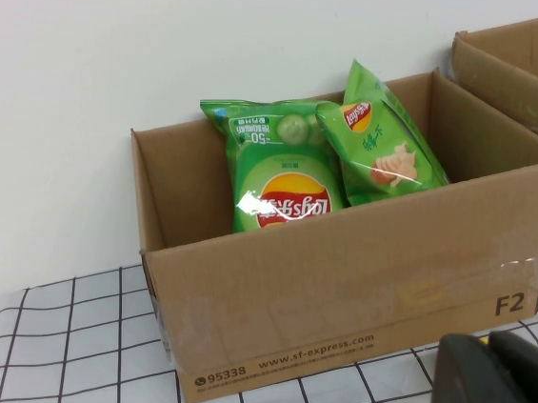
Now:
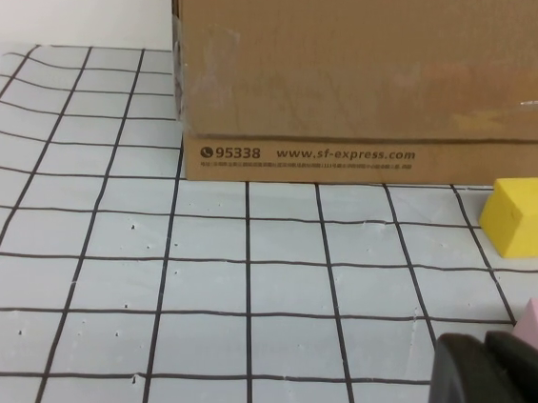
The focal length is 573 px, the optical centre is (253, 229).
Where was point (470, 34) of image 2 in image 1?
[388, 251]
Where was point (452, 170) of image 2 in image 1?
[407, 338]
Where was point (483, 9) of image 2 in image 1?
[391, 233]
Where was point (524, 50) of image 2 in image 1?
[433, 249]
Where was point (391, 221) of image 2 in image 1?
[370, 402]
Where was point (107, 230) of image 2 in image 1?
out of view
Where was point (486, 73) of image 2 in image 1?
[409, 271]
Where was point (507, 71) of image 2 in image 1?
[425, 265]
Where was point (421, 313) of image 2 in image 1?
out of view
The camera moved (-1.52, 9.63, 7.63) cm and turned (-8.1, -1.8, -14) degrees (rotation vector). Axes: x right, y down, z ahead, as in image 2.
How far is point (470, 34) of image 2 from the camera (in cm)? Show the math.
In image 1: (388, 251)
Lens distortion: small
With the camera's turn undone = (388, 251) rotated by (8.1, 1.8, 14) degrees = (408, 205)
Shift in y = 205 - 34 = 171 px
Pixels from centre = 205 - 229 = -24 px
Depth = (focal length · move down - pixels from centre · move ahead) / shift = (573 · 9.63 - (-24) · 7.63) / 171 = (5517.99 - (-183.12)) / 171 = 5701.11 / 171 = 33.3 cm
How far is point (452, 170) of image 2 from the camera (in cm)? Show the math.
In image 1: (407, 338)
Lens distortion: small
With the camera's turn undone = (407, 338) rotated by (8.1, 1.8, 14) degrees = (402, 293)
Shift in y = 293 - 170 = 123 px
Pixels from centre = 293 - 229 = 64 px
Depth = (focal length · move down - pixels from centre · move ahead) / shift = (573 · 9.63 - 64 · 7.63) / 123 = (5517.99 - 488.32) / 123 = 5029.67 / 123 = 40.9 cm
